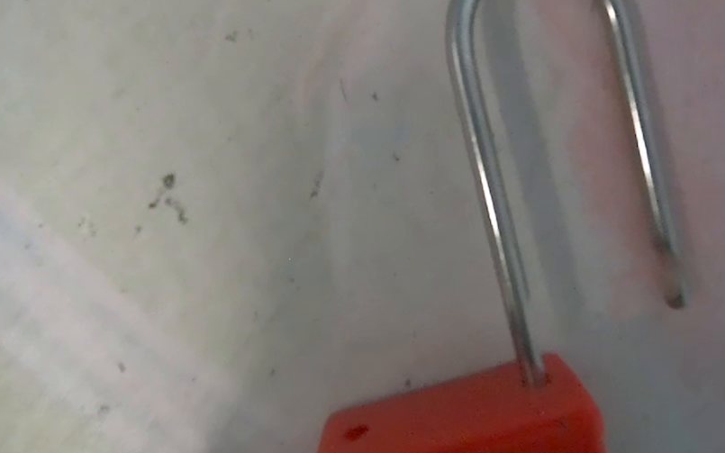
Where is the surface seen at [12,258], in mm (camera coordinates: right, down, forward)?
(-54, 4, 100)

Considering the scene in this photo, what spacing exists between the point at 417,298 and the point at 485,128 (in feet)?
0.090

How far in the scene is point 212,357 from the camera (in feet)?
0.329

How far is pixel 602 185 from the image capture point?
0.094m

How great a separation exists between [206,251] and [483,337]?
0.150 feet

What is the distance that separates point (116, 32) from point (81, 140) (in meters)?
0.016

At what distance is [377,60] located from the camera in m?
0.093

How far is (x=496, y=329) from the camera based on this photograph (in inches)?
3.84

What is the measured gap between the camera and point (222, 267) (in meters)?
0.099

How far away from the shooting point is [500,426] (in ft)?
0.263

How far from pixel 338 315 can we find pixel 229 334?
0.69 inches

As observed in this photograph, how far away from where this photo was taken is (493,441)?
0.078m

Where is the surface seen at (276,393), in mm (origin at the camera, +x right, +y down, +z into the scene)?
(-13, 25, 101)

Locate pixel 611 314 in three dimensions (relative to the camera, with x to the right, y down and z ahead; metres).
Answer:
(0.041, 0.013, 0.096)

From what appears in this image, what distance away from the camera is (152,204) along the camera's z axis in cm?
9.8

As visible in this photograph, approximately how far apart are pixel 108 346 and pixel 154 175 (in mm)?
26

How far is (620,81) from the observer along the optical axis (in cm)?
9.2

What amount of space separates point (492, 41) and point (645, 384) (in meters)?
0.058
